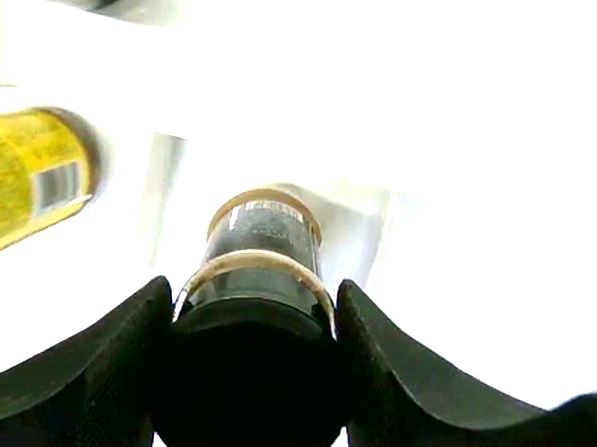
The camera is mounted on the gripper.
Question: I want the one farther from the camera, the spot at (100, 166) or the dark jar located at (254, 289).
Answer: spot at (100, 166)

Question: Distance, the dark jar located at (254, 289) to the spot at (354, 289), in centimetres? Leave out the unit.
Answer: 2.9

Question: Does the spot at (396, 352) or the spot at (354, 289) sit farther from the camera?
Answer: spot at (354, 289)

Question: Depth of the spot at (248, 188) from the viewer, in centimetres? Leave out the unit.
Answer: 21.2

